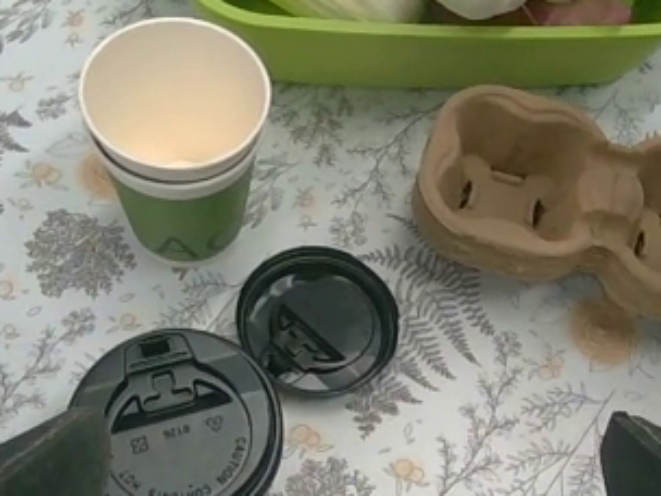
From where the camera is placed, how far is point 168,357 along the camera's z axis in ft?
1.16

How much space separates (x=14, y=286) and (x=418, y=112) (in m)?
0.28

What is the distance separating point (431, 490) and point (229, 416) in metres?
0.16

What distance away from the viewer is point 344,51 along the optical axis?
0.52 meters

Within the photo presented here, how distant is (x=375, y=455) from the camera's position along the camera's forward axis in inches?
18.21

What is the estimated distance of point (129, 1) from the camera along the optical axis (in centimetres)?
60.2

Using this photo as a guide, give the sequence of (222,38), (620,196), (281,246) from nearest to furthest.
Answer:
(222,38) → (620,196) → (281,246)

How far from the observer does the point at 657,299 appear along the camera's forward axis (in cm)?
46.0

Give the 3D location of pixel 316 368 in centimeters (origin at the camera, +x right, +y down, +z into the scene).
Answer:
(-0.8, 6.8, 47.8)

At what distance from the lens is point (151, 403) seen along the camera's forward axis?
1.135ft

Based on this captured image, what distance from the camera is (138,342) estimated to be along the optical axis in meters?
0.35

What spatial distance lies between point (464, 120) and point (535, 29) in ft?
0.23

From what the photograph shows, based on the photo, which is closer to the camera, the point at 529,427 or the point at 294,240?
the point at 529,427

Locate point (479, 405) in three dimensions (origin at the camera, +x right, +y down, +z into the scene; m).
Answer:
(0.086, 0.091, 0.482)

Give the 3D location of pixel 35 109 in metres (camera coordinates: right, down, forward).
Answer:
(-0.184, -0.085, 0.551)

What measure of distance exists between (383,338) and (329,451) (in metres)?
0.07

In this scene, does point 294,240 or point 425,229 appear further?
point 294,240

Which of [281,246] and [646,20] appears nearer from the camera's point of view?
[281,246]

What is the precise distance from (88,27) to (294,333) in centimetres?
26.0

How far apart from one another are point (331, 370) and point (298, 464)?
0.06m

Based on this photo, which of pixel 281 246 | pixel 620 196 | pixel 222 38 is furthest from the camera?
pixel 281 246

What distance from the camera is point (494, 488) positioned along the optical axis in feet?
1.51

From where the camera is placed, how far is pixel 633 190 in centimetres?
48.0
